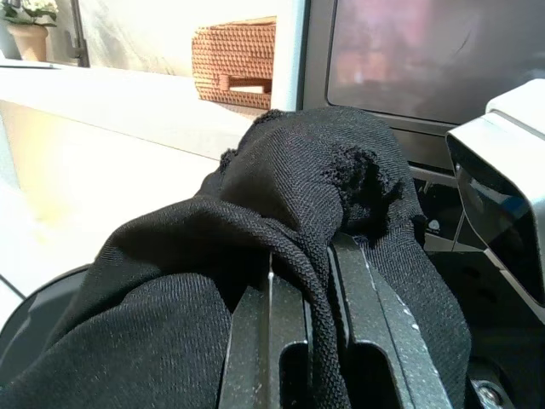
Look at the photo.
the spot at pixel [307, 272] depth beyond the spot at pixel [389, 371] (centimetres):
2.2
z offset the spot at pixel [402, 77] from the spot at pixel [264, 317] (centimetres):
23.1
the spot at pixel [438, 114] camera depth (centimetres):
30.2
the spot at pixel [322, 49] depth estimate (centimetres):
34.2
